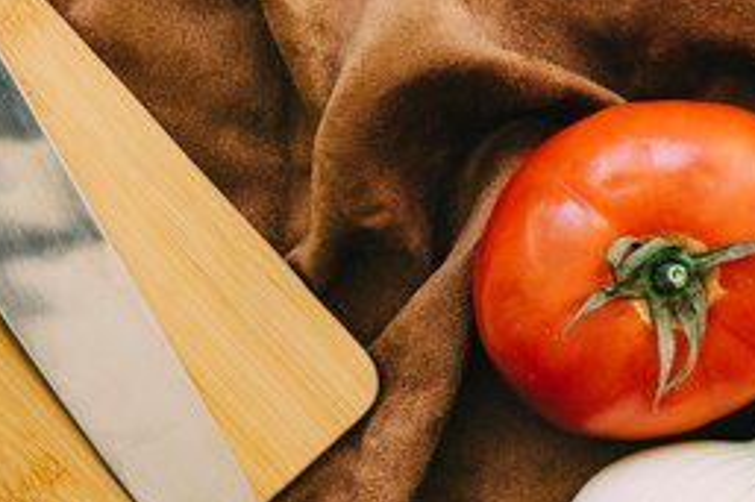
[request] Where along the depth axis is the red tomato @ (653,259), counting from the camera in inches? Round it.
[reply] About 23 in
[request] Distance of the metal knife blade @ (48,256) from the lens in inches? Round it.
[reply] About 24 in
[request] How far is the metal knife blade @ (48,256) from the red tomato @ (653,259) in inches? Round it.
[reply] About 6 in
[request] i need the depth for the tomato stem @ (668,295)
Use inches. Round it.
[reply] About 23 in
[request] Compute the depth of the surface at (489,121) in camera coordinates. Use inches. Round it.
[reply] About 26 in
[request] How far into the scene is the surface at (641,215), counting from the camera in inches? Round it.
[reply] About 23 in
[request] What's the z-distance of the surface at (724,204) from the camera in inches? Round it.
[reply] About 23 in
